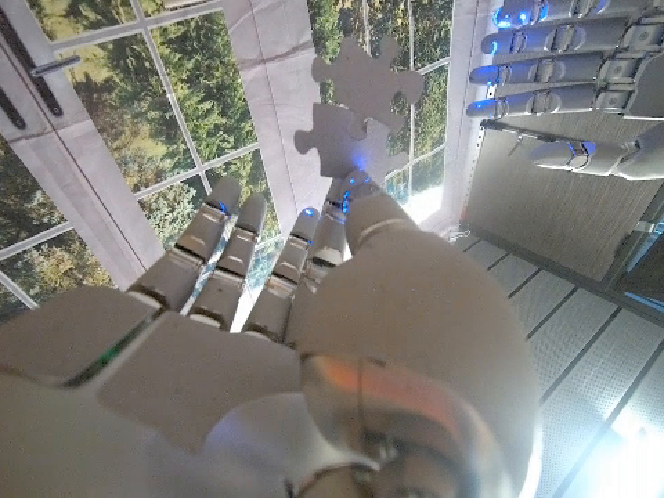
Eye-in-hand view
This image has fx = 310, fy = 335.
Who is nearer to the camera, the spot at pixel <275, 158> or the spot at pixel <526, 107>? The spot at pixel <526, 107>.
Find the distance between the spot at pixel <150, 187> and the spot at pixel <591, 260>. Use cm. 215.4 centimeters.
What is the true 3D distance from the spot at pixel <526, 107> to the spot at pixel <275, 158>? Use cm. 41.9 centimeters.
